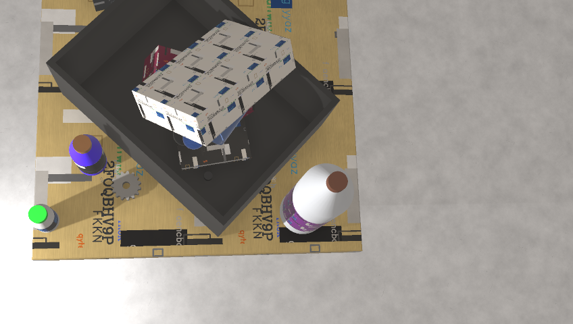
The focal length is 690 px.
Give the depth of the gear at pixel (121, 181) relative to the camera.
127cm.
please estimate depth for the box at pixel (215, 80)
110cm.
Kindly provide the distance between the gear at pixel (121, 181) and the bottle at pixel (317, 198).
41cm.
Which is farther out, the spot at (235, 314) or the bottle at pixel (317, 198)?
The spot at (235, 314).
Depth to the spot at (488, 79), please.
214cm.
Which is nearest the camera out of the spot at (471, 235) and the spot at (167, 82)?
The spot at (167, 82).
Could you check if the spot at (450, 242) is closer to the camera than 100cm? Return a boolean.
False
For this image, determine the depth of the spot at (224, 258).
190cm.
